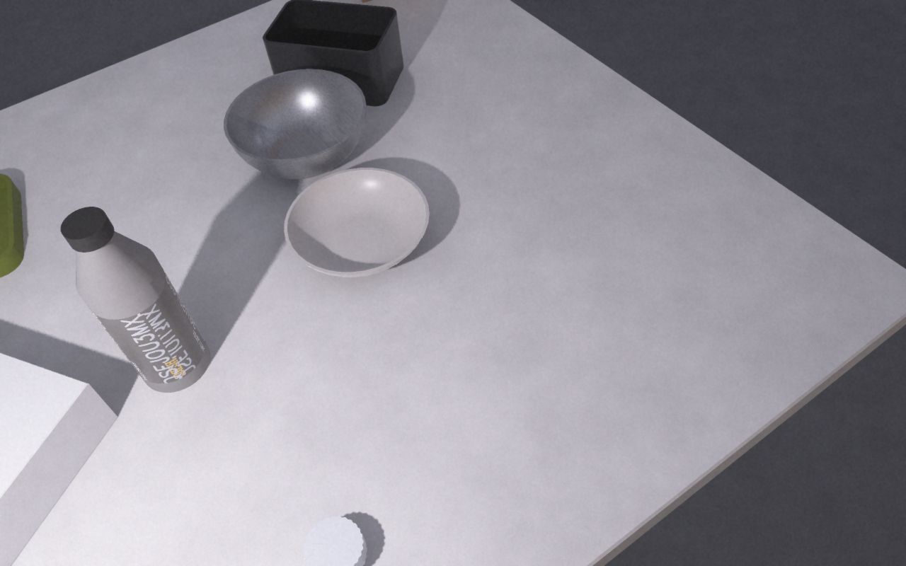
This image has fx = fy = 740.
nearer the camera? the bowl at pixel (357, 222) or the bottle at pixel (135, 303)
the bottle

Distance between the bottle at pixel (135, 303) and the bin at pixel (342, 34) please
468 mm

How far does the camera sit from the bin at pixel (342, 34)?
870 mm

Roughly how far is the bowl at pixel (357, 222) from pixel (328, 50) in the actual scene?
204 mm

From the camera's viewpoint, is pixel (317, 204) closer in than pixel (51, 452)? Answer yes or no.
no

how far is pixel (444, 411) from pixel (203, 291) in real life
258 mm

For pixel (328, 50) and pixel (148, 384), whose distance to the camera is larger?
pixel (328, 50)

